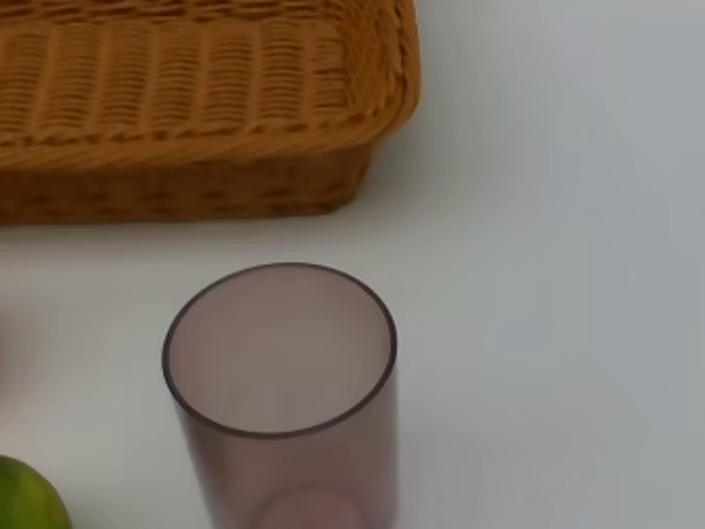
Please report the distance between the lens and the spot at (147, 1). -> about 674 millimeters
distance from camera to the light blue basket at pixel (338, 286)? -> not found
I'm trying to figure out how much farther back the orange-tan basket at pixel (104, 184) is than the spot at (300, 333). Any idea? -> about 121 millimeters
